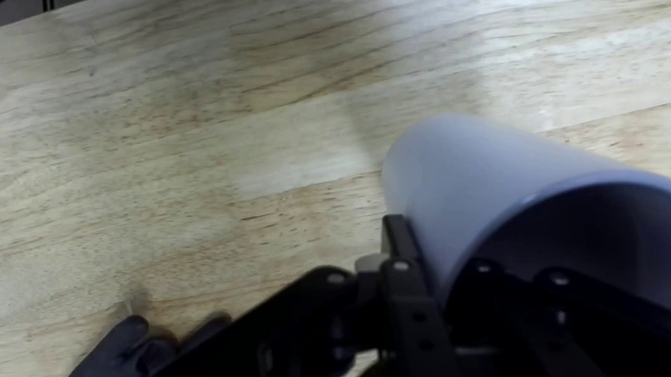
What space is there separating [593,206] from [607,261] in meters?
0.021

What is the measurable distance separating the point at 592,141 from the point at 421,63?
10.8cm

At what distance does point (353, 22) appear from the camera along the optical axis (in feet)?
0.863

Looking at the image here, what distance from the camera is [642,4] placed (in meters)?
0.249

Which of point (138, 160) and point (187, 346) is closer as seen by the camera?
point (138, 160)

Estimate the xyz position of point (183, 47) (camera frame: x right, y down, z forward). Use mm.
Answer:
(-90, -83, 275)

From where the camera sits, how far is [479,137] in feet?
0.538

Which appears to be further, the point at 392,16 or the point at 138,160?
the point at 138,160

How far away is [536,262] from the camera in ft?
0.697

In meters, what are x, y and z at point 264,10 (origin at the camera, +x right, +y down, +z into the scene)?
(-0.040, -0.101, 0.266)

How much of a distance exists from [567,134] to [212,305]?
0.817 feet

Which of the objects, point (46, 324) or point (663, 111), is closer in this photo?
point (663, 111)

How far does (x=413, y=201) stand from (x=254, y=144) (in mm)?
149

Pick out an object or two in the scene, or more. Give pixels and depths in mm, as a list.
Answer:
- mug [464, 165]: 146 mm

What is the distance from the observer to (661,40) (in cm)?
25.2

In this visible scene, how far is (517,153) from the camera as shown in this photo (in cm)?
13.7

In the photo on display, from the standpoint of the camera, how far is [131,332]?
0.299m

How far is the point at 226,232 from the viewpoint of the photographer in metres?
0.303
